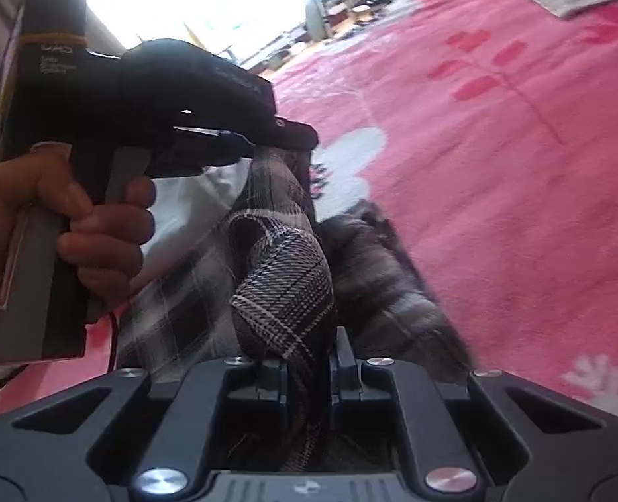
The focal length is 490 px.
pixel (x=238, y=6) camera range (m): 2.991
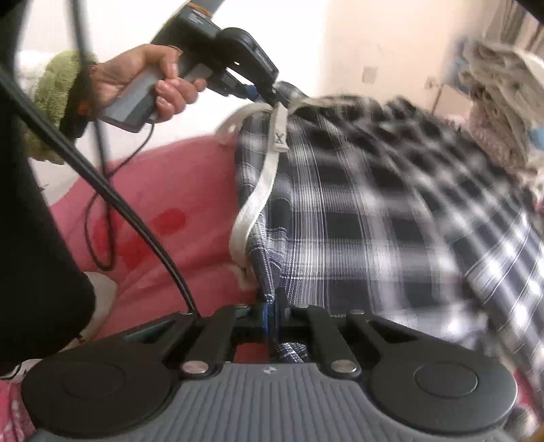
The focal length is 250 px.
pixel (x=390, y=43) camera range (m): 0.824
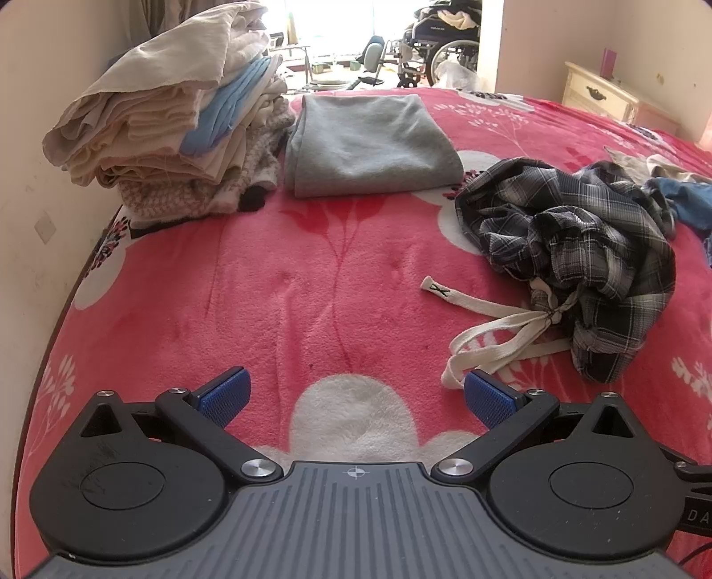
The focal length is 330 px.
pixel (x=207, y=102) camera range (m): 0.289
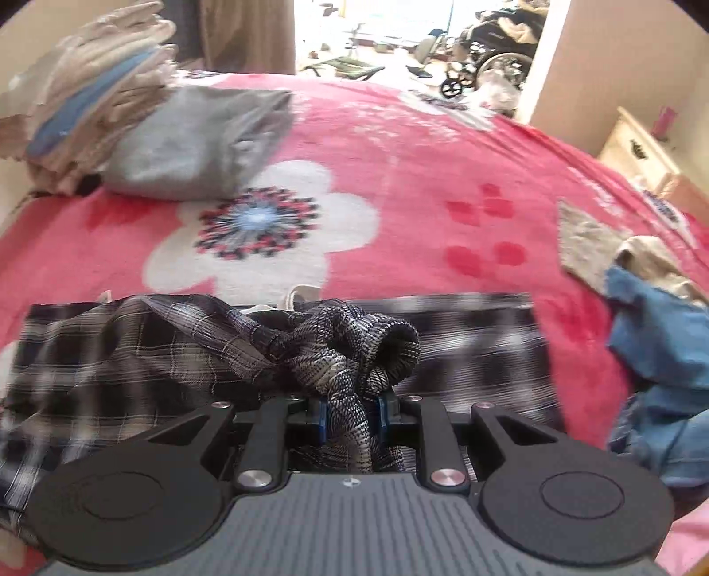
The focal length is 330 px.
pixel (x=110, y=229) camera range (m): 0.319
